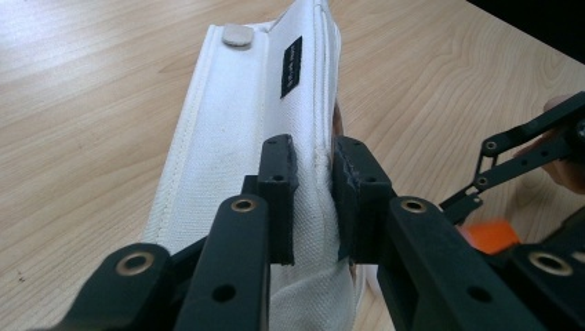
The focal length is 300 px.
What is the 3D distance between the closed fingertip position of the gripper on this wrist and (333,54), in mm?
85

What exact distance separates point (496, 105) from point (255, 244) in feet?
1.152

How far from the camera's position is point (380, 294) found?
17.6 cm

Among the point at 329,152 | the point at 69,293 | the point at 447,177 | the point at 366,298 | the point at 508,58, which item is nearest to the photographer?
the point at 329,152

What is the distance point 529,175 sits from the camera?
26.7 centimetres

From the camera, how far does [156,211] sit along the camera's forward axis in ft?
0.559

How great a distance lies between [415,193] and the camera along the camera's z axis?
0.739 ft

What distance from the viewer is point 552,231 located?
0.769ft

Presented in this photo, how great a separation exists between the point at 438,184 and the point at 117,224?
22.4 cm

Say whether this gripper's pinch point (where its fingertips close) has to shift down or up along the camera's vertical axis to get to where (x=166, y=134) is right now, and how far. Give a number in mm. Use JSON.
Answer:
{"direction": "up", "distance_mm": 23}

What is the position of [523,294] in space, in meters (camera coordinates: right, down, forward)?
(0.045, 0.025, 0.057)

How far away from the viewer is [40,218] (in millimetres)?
157

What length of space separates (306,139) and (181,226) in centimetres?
9.3

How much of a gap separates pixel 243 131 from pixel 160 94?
0.075 m

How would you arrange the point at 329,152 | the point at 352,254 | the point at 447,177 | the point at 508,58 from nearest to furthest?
1. the point at 352,254
2. the point at 329,152
3. the point at 447,177
4. the point at 508,58

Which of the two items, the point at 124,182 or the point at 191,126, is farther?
the point at 191,126

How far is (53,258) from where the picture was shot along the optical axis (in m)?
0.149

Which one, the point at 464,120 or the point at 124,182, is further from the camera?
the point at 464,120

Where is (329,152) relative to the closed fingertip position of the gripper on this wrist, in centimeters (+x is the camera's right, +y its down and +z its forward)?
(0.4, -0.7, 0.6)

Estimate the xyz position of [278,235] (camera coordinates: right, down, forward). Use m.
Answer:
(-0.004, 0.020, 0.085)

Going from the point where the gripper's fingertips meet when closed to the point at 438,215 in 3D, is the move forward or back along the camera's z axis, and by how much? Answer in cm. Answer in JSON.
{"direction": "back", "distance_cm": 3.9}

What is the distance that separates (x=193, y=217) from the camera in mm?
169

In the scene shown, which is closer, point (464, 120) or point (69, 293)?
point (69, 293)

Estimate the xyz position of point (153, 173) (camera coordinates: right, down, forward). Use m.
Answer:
(-0.087, 0.005, 0.187)

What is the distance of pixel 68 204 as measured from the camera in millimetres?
164

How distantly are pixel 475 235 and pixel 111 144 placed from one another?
24.8 cm

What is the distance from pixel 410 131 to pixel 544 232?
12.8 centimetres
